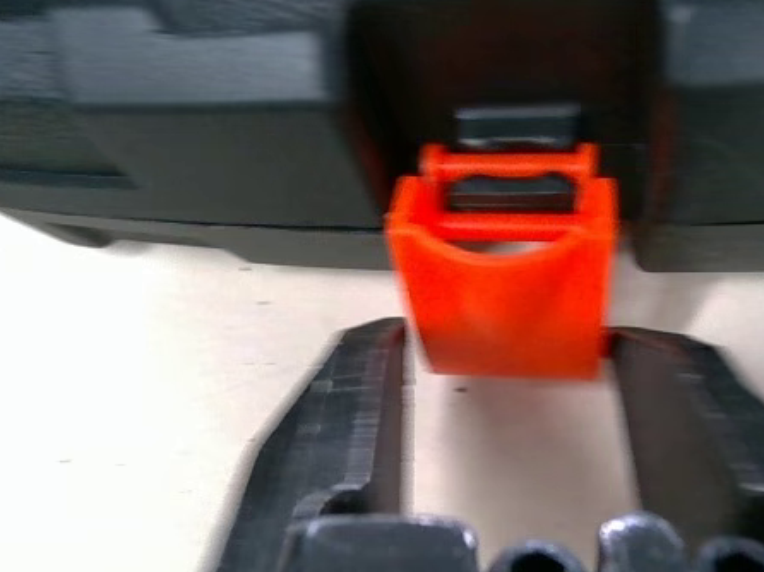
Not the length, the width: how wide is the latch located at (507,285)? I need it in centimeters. 2.9 centimeters
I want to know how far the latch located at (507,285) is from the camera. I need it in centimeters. 8.9 centimeters
